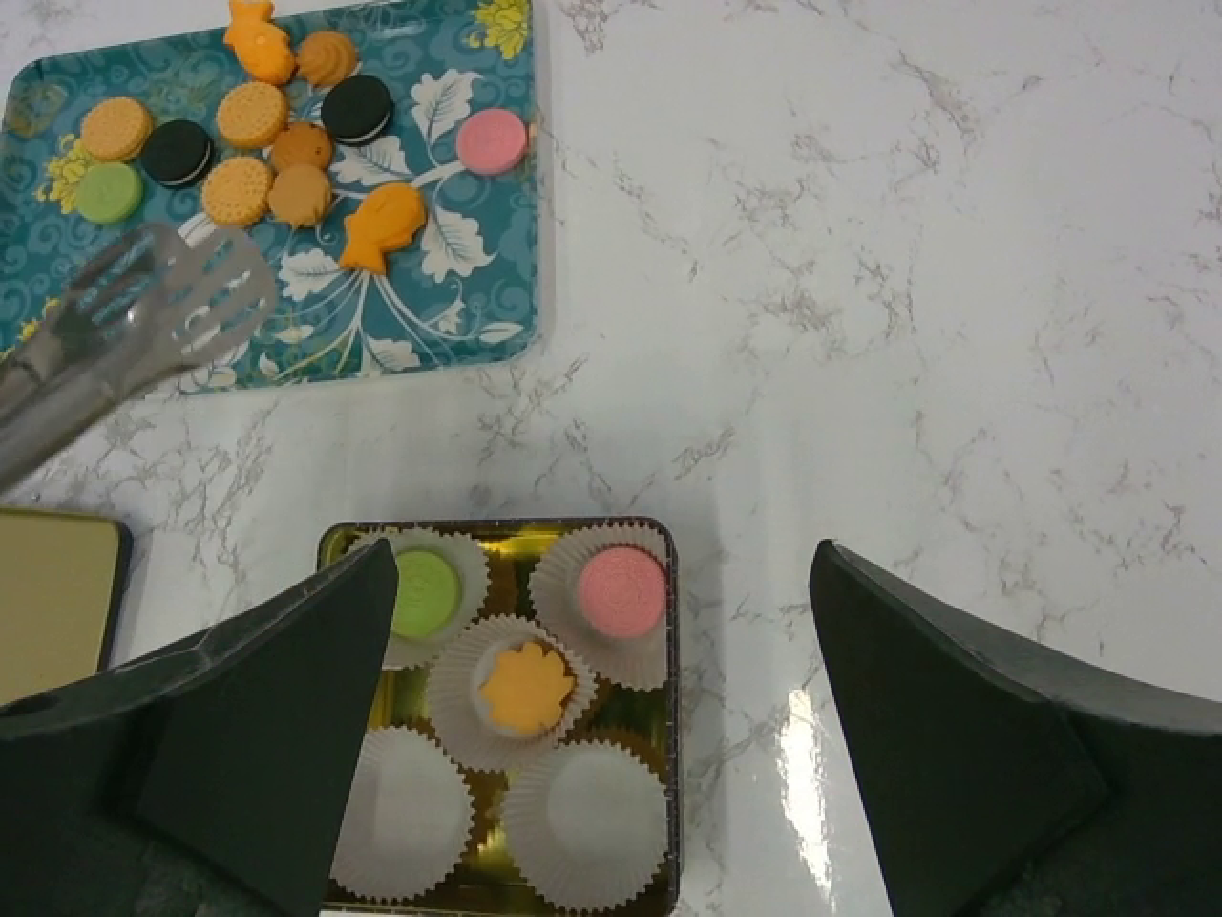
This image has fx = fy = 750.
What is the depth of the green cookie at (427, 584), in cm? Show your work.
Physical size ≈ 4.4 cm
Endpoints: (425, 636), (430, 550)
Size in pixels = sqrt((430 - 425)^2 + (636 - 550)^2) = 86 px
Distance = focal length * physical size / size in pixels = 750 * 4.4 / 86 = 38.4 cm
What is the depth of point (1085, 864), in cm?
6.6
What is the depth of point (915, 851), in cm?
10.1
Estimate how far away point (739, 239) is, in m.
0.423
